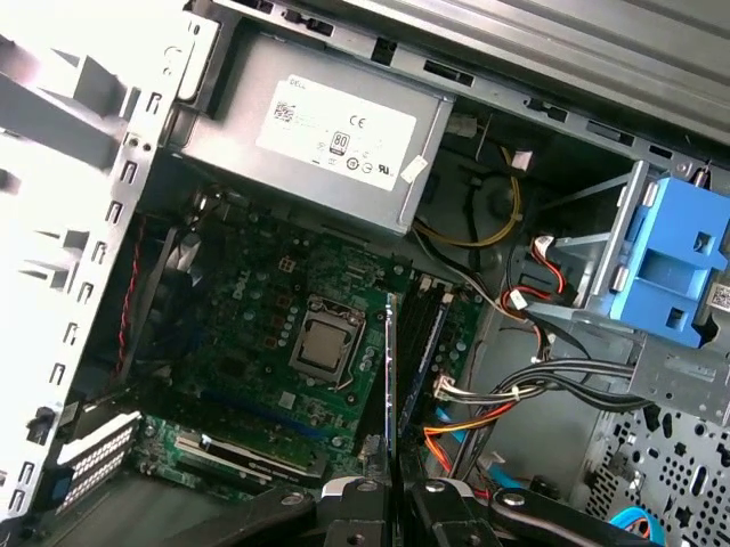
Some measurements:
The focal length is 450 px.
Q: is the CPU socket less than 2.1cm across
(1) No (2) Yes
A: (1) No
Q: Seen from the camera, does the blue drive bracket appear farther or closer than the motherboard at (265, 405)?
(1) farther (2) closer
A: (2) closer
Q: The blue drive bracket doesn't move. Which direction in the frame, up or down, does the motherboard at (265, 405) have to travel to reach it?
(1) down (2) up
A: (2) up
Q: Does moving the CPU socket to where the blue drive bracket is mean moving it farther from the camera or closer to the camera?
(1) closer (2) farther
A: (1) closer
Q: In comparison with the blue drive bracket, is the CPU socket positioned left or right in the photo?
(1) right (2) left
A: (2) left
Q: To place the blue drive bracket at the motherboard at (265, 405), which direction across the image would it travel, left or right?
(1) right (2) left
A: (2) left
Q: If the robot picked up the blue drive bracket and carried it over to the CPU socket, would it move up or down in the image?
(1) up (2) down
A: (2) down
